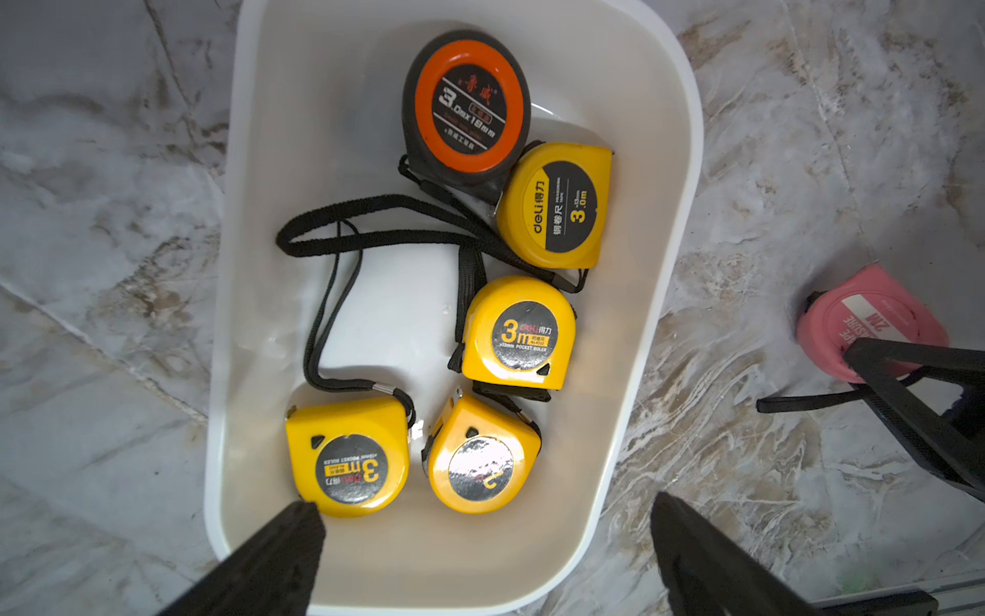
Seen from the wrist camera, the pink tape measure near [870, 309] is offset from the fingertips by 9.8in to the right.
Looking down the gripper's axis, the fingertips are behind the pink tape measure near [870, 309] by 5.5in.
